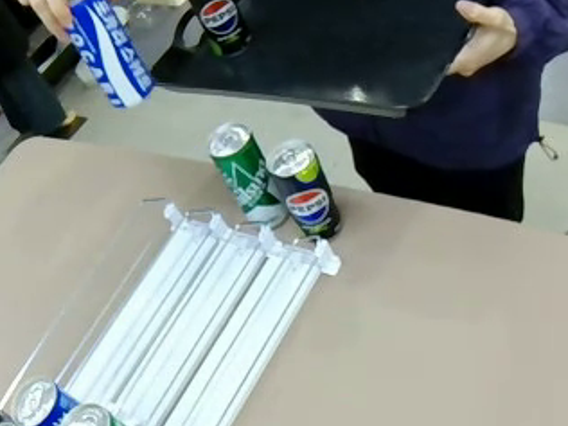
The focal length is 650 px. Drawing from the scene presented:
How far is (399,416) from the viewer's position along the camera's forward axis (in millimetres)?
567

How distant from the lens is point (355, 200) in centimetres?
74.9

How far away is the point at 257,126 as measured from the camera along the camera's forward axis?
7.796ft

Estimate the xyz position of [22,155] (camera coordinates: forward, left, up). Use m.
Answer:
(1.097, 0.463, 0.112)

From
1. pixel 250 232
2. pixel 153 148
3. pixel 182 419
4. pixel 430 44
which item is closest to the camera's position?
pixel 430 44

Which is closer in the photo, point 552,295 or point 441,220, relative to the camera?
point 552,295

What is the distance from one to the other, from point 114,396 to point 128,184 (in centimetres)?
34.7

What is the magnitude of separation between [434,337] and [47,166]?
28.37 inches

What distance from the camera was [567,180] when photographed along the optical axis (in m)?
1.789

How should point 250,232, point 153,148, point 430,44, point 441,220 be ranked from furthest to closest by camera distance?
1. point 153,148
2. point 250,232
3. point 441,220
4. point 430,44

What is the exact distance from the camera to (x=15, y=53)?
86.29 inches

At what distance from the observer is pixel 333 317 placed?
65.9 cm

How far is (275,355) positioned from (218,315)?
8.8 centimetres

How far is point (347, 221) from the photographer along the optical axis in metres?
0.734

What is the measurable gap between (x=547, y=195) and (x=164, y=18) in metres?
2.230

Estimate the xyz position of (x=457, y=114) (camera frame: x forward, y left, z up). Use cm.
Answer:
(77.6, -21.2, 12.4)

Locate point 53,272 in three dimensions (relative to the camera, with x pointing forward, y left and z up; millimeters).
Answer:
(860, 319, -77)

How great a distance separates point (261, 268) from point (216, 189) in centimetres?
16.7

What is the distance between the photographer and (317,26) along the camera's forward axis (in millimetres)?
645

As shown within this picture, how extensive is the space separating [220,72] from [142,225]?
0.282m

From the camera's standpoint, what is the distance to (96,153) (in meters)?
1.010

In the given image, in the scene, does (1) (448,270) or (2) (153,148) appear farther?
(2) (153,148)
